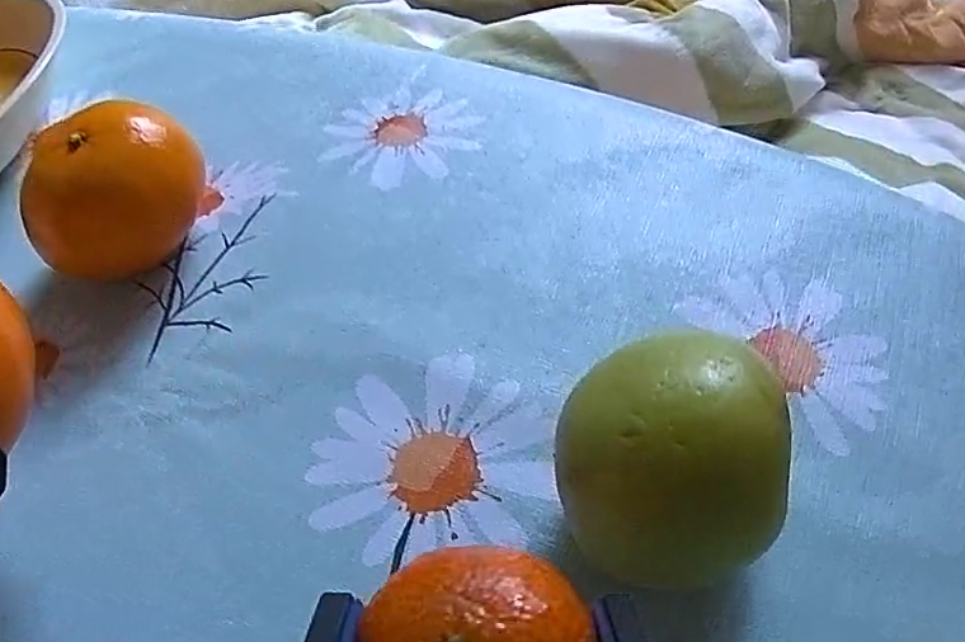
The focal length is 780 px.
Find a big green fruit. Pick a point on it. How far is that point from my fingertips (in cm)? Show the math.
Where the fingertips would meet: at (476, 639), depth ≈ 12.9 cm
Big green fruit: at (676, 435), depth ≈ 13.3 cm
Ahead = object depth − fingertip depth = 13.3 − 12.9 = 0.4 cm
Right of the fingertips ≈ 3.5 cm
Down from the fingertips ≈ -3.5 cm
Straight-line distance = √(ahead² + right² + down²) = √(0.4² + 3.5² + (-3.5)²) = 5.0 cm
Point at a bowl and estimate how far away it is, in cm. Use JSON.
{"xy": [13, 29], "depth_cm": 30.2}
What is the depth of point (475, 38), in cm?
46.5
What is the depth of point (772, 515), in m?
0.136
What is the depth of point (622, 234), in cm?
22.5
